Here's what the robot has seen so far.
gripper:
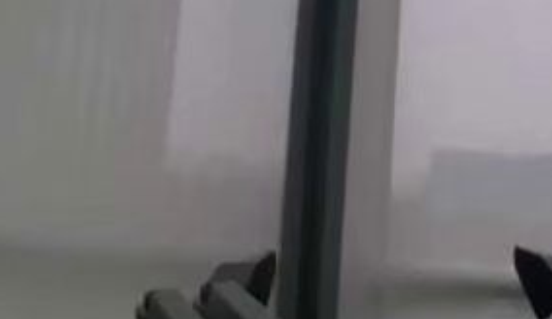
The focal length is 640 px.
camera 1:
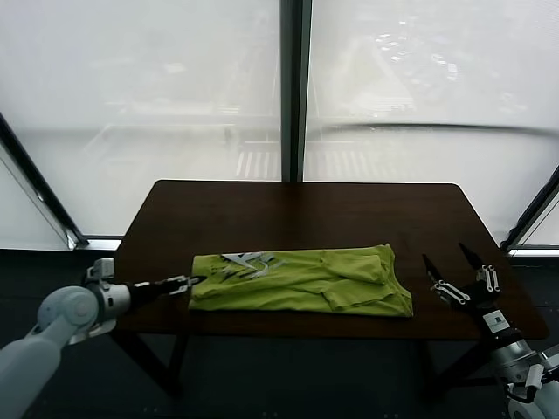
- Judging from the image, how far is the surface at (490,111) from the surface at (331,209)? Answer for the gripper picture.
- I'd say 28.4 centimetres.
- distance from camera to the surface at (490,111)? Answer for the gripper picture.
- The depth is 90.7 centimetres.
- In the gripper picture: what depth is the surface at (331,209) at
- It's about 99.5 centimetres away.
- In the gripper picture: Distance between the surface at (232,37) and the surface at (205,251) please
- Somewhere around 34.7 centimetres.
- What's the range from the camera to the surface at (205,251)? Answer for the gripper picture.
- It's 107.0 centimetres away.
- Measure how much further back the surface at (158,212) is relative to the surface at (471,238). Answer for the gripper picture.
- Roughly 19.2 centimetres.
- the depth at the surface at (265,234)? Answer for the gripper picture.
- The camera is 102.7 centimetres from the surface at (265,234).
